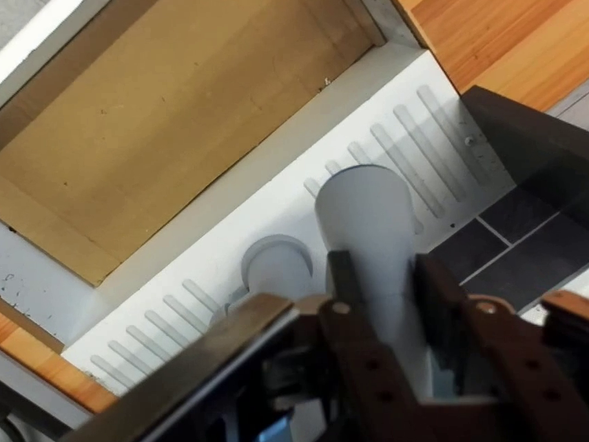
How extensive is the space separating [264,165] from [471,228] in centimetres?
15.3

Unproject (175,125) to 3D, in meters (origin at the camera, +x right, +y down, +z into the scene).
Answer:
(-0.095, -0.077, 0.408)

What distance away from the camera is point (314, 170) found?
33.3cm

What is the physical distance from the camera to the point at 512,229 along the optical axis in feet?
1.03

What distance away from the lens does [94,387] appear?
0.39 meters

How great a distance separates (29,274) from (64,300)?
3.4cm

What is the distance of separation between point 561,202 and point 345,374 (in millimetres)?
234

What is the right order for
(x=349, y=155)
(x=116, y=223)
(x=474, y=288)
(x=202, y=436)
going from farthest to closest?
(x=116, y=223) > (x=349, y=155) > (x=474, y=288) > (x=202, y=436)

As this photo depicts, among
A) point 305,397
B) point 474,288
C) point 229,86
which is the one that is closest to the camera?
point 305,397

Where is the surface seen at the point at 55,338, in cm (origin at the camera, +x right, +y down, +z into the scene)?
(-18.2, 9.0, 38.8)

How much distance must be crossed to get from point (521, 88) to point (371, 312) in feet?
0.76

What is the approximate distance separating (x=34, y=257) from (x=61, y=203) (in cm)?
5.2

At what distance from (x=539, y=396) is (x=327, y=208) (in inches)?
4.22

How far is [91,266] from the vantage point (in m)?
0.45

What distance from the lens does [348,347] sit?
0.10 meters

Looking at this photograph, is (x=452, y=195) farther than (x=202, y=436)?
Yes

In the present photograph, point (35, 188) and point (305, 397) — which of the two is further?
point (35, 188)

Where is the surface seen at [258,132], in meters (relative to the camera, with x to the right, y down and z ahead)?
(-0.030, -0.073, 0.422)

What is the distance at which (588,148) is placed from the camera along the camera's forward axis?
0.673 feet

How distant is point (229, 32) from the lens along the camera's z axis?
0.38 m

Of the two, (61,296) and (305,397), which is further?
(61,296)

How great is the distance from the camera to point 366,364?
0.10 meters

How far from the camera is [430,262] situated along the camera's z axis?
0.16 m
